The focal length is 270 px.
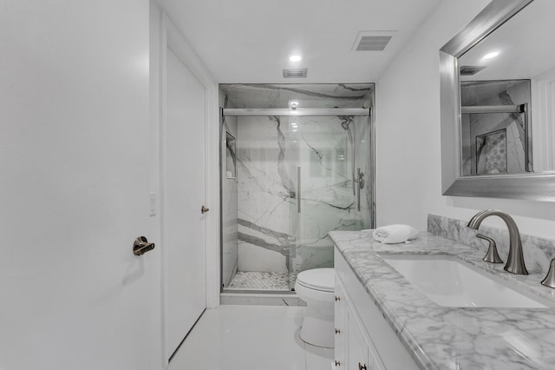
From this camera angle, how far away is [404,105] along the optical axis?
6.56 feet

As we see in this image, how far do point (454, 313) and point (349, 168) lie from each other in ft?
7.23

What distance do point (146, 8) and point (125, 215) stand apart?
0.82 m

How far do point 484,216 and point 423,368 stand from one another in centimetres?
61

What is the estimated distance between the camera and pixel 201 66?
86.4 inches

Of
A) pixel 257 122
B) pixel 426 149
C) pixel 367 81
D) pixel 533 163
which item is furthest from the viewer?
pixel 257 122

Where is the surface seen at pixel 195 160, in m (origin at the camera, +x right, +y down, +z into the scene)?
(-0.69, -0.21, 2.27)

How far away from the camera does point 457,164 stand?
1339 mm

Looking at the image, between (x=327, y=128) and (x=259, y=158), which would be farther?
(x=259, y=158)

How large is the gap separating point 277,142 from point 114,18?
2601 millimetres

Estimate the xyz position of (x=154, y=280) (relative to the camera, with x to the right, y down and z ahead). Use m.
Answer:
(-0.67, 0.52, 1.48)

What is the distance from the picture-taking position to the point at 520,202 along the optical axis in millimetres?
1019

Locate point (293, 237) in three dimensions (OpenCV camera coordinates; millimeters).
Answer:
(163, 532, 2740)

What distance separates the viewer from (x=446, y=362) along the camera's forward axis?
17.2 inches

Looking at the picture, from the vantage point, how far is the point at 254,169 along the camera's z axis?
344 cm

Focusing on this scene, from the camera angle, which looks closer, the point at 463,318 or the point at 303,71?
the point at 463,318

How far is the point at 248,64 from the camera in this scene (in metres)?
2.26

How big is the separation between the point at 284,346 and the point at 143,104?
1.83m

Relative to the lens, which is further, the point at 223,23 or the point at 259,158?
the point at 259,158

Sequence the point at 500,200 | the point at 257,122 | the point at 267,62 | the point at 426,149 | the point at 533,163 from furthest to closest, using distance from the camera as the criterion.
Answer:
the point at 257,122, the point at 267,62, the point at 426,149, the point at 500,200, the point at 533,163

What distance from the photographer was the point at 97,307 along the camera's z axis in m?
0.77

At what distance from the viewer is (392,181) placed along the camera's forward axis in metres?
2.27

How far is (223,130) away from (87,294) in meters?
2.23
